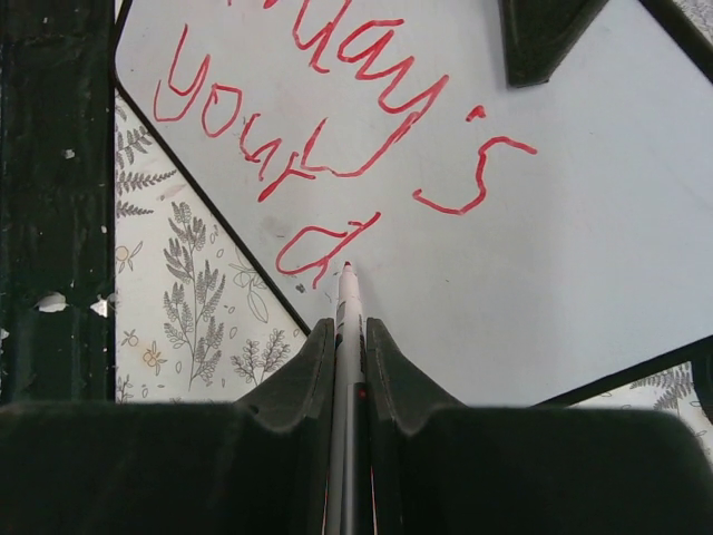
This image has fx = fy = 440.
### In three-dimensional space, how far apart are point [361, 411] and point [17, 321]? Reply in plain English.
The real-world distance between point [361, 411] and point [17, 321] is approximately 24.9 cm.

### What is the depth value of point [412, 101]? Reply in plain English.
Point [412, 101] is at a depth of 17.0 cm.

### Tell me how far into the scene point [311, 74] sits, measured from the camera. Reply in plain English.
The depth of point [311, 74] is 18.8 cm.

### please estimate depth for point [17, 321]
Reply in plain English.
In this image, the depth of point [17, 321] is roughly 25.3 cm.

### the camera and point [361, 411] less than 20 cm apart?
yes

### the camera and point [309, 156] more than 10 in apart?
no

